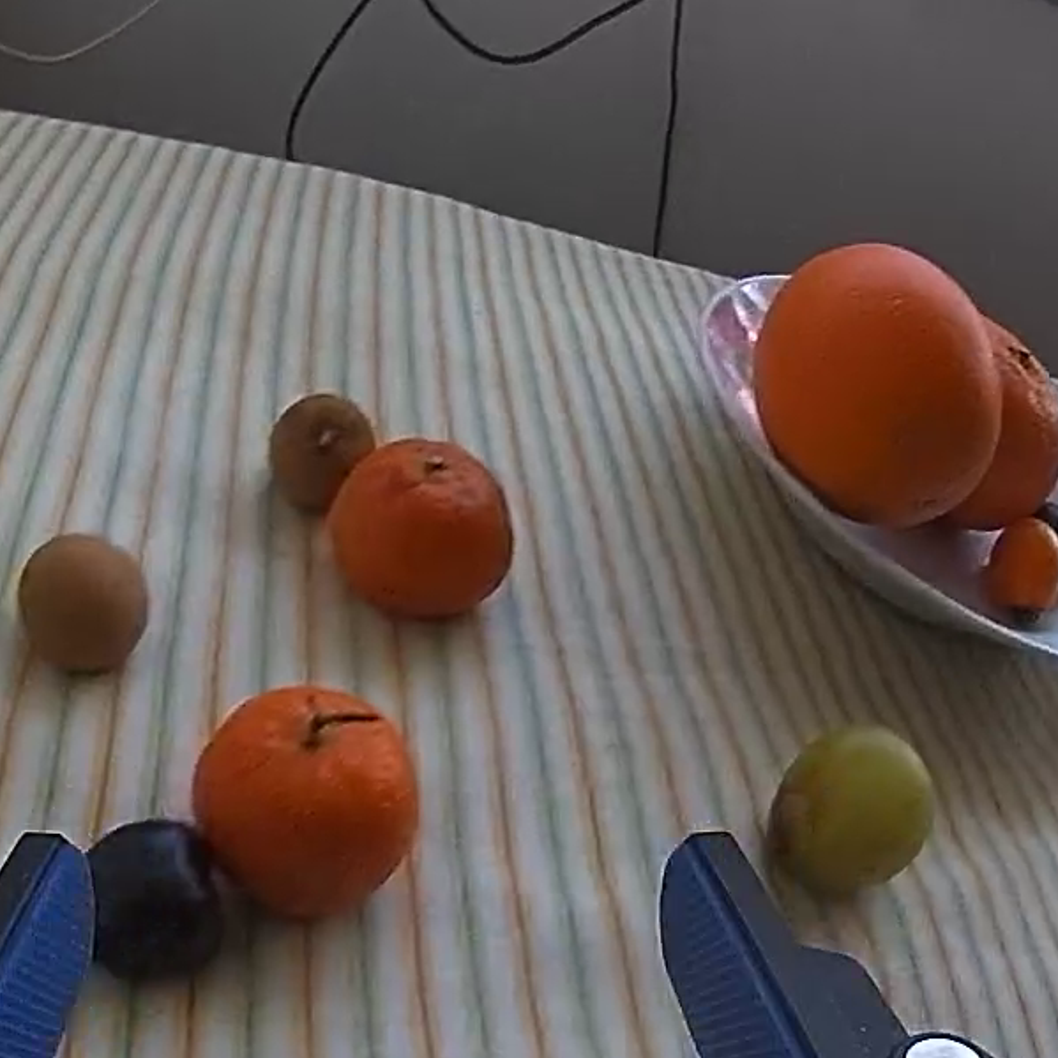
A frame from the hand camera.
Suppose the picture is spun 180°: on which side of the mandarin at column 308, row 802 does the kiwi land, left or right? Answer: Right.
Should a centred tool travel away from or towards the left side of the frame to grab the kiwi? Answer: Towards.
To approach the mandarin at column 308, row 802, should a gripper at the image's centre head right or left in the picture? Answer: Left.
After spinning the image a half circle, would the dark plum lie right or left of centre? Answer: Right.
